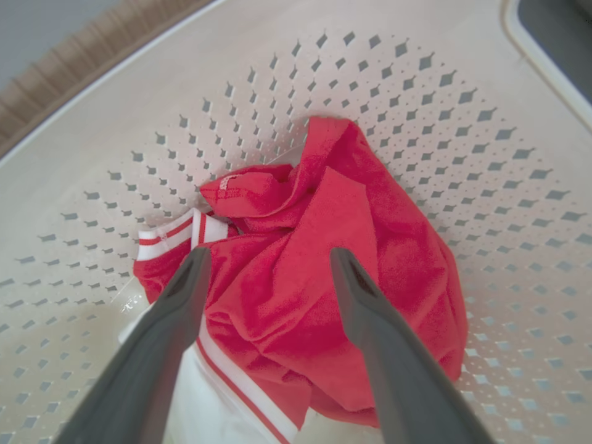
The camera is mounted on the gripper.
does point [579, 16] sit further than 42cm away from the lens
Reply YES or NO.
NO

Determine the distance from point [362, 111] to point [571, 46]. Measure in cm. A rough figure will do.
24cm

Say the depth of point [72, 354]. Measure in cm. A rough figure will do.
20cm

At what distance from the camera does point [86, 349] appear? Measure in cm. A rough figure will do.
21cm

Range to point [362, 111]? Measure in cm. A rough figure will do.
20cm

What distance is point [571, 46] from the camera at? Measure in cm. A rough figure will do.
28cm

